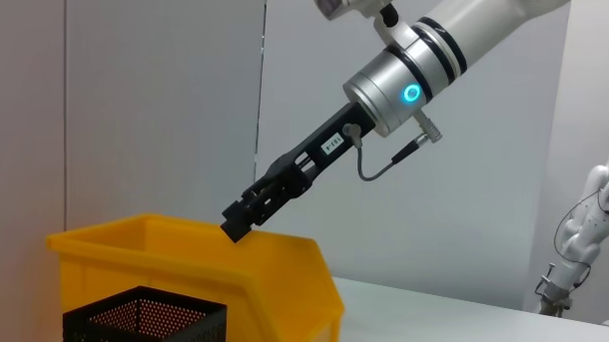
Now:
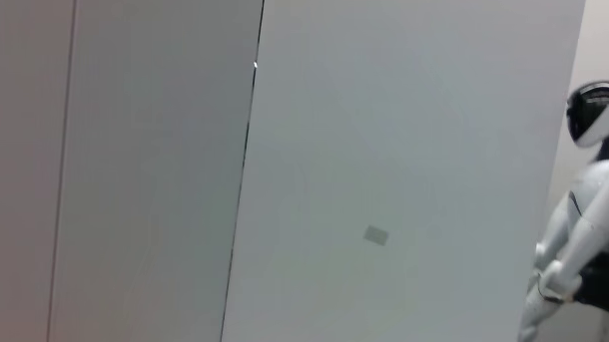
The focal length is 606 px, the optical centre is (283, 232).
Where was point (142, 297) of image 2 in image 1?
[160, 135]
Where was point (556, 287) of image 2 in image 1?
out of view
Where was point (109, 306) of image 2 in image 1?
[126, 129]
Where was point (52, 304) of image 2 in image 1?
[66, 104]
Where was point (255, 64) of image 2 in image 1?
out of view
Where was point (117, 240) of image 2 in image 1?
[129, 66]
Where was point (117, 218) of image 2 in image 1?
[127, 44]
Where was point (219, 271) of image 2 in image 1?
[244, 141]
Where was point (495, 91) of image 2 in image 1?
out of view
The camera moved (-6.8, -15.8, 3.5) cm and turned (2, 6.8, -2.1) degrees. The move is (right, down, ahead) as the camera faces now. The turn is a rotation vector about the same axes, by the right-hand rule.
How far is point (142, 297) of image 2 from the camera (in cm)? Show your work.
Match in image 1: (160, 135)
Lens distortion: small
Corrected for the turn = (160, 135) rotated by (-2, -6.8, 2.1) degrees = (87, 148)
Disparity in y = 148 - 297 = -149 px
Pixels from centre = 148 - 232 = -84 px
Depth = (focal length × move down - pixels from centre × move ahead) / disparity = (606 × (-15.8) - (-84) × 3.5) / (-149) = (-9574.8 - (-294)) / (-149) = -9280.8 / (-149) = 62.3 cm
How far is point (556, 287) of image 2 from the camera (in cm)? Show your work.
Match in image 1: out of view, so can't triangulate
Estimated depth ≈ 177.4 cm
